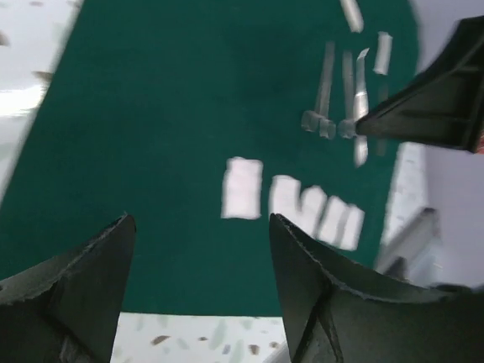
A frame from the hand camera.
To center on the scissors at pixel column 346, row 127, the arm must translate right.
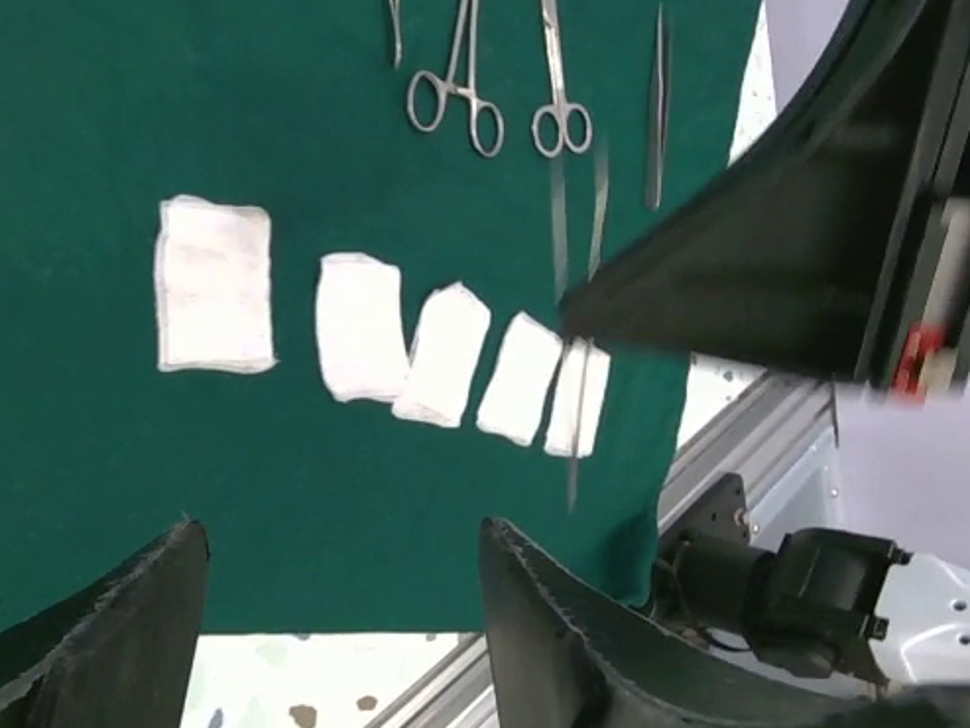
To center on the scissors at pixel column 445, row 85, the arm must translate right.
